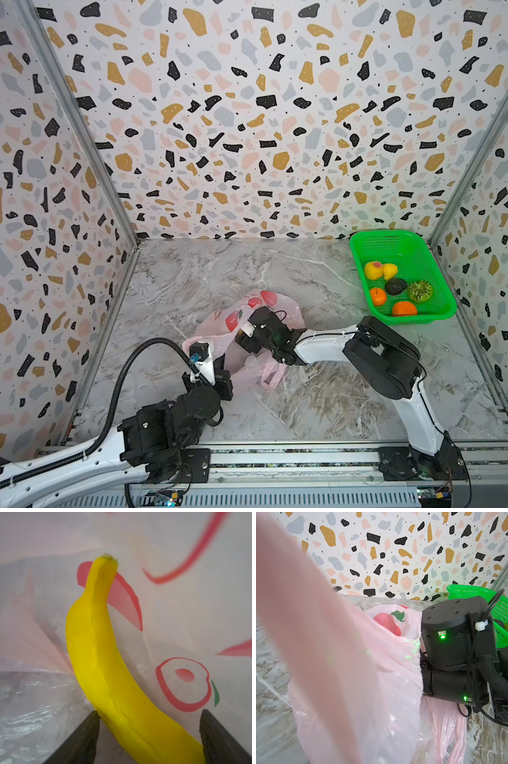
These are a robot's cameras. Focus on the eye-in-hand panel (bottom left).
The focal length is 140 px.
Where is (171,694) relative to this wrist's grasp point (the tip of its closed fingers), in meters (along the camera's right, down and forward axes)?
(0.026, -0.001, 0.030)

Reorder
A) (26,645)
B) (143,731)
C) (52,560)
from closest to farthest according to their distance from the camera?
1. (143,731)
2. (26,645)
3. (52,560)

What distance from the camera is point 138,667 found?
0.13 meters

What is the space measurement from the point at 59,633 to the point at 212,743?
0.14m

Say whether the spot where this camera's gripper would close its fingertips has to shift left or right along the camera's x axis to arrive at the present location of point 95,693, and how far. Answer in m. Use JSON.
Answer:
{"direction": "left", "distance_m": 0.035}

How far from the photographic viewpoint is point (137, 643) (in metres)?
0.14

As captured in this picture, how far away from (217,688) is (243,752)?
88 mm

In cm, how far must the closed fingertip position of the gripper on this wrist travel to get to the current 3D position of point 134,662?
4.9

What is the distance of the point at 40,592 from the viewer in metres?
0.15

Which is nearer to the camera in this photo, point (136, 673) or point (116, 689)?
point (116, 689)

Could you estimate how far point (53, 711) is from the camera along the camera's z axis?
0.370ft

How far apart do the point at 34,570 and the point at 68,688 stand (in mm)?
123

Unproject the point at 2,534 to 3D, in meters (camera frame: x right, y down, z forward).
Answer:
(-0.134, -0.108, 0.182)

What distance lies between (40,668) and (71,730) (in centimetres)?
5.0

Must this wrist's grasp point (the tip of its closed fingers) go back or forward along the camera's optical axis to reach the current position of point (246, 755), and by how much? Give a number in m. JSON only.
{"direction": "back", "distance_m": 0.042}

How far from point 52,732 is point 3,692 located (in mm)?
44

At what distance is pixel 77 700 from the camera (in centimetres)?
11.7

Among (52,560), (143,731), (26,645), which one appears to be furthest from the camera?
(52,560)

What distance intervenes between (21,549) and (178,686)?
8.51 inches

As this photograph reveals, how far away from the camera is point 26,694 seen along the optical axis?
11.6cm

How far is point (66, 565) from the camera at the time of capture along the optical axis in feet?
0.57

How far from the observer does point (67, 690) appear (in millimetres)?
119

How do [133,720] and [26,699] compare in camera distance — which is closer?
[133,720]

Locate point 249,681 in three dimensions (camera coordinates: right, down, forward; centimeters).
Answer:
(14.0, 4.6, 13.8)

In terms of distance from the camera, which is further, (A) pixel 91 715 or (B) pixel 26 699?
(B) pixel 26 699

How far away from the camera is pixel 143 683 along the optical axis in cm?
12.6

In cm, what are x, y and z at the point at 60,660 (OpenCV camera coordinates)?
(-5.2, 1.8, 12.9)
